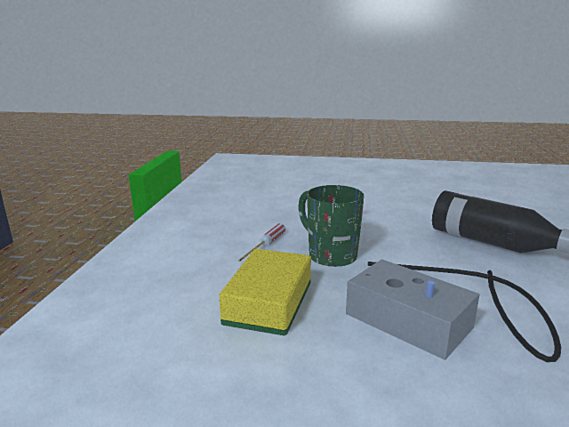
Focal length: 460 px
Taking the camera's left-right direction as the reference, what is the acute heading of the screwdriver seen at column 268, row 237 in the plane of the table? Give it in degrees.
63
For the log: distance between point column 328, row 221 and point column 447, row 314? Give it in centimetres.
19.2
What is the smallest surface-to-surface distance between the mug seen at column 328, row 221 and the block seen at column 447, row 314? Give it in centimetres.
6.5
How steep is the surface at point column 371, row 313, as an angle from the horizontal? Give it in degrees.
90
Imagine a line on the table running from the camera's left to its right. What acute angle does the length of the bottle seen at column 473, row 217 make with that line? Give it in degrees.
42
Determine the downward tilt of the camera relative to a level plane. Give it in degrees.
22
